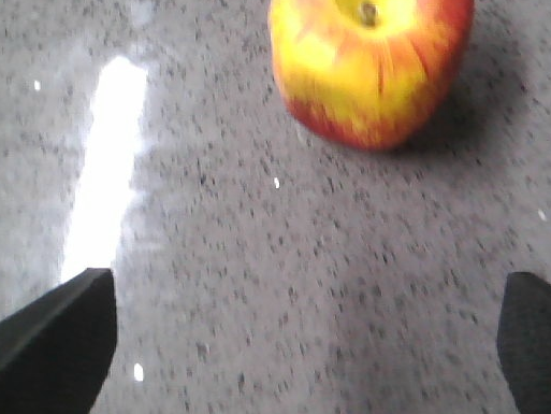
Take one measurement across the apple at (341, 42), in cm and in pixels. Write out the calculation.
Actual size ≈ 6.0 cm
Opposite edges: (271, 42), (466, 42)
Size in pixels = 466 − 271 = 195 px
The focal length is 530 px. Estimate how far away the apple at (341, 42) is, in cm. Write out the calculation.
Distance = focal length × actual size / size in pixels = 530 × 6.0 / 195 = 16.3 cm
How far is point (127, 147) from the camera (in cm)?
23.1
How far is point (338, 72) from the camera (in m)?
0.153
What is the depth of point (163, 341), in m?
0.209
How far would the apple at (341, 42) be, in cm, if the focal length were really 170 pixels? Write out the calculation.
Distance = focal length × actual size / size in pixels = 170 × 6.0 / 195 = 5.2 cm
